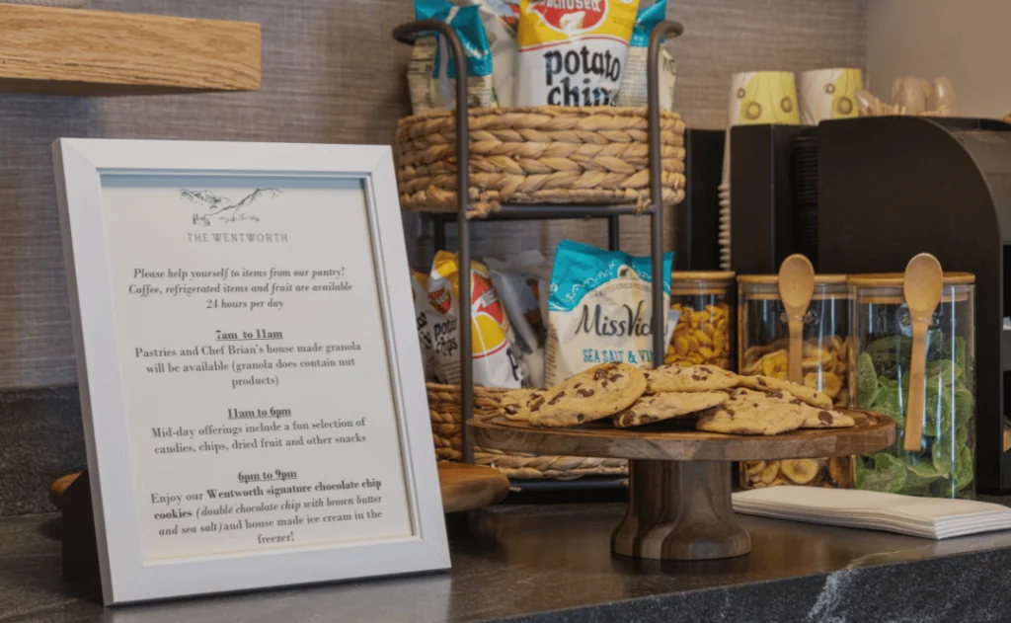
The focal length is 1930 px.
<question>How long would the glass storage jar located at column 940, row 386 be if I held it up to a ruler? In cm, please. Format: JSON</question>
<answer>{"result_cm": 18.0}</answer>
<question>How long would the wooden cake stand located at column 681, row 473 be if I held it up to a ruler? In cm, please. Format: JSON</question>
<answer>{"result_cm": 29.0}</answer>
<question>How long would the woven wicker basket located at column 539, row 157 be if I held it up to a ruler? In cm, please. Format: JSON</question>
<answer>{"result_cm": 23.0}</answer>
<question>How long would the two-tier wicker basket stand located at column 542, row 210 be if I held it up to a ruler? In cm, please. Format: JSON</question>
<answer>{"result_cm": 39.1}</answer>
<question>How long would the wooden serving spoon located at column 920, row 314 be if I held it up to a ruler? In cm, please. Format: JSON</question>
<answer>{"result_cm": 15.8}</answer>
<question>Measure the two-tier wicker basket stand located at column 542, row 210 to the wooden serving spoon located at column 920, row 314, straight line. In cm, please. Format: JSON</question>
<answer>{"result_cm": 31.9}</answer>
